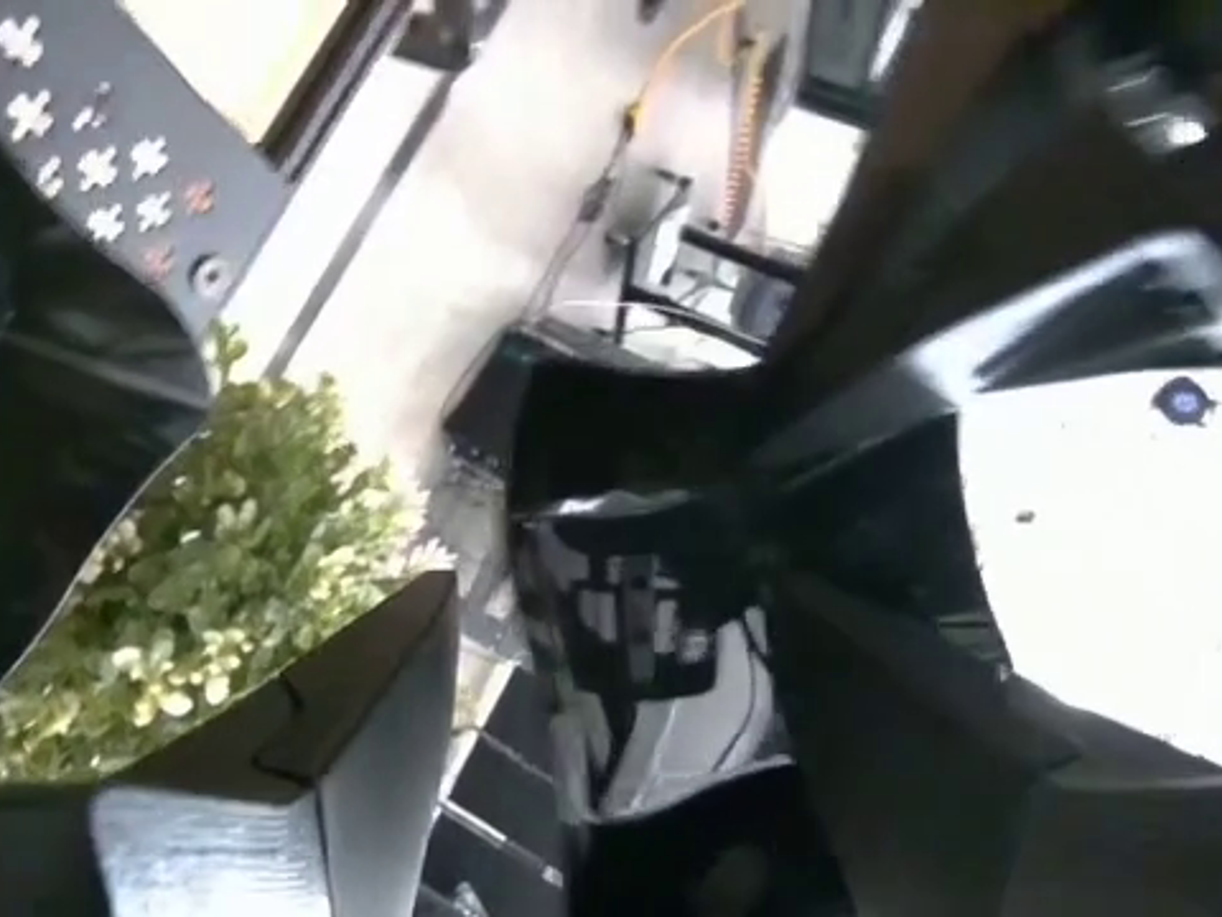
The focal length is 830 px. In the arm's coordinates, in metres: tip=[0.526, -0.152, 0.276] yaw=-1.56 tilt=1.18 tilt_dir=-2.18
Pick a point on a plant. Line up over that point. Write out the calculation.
Plant: at (202, 599)
Going straight down, the gripper lands at: (10, 326)
Error right in the image ≈ 0.000 m
Error up in the image ≈ -0.098 m
Image right, in the arm's axes = (cos(yaw), sin(yaw)) = (cos(-1.56), sin(-1.56)) = (0.011, -1.000)
Image up, in the arm's axes = (-sin(yaw), cos(yaw)) = (1.000, 0.011)
Move = error right · image right + error up · image up = 0.000 · (0.011, -1.000) + (-0.098) · (1.000, 0.011) = (-0.098, -0.001) m
Goal = tip + move = (0.526, -0.152) + (-0.098, -0.001) = (0.428, -0.153) m
Length of the move = √((-0.098)² + (-0.001)²) = 0.098 m
Lined up before the move (within 0.02 m)? 0.098 ≥ 0.02, so no
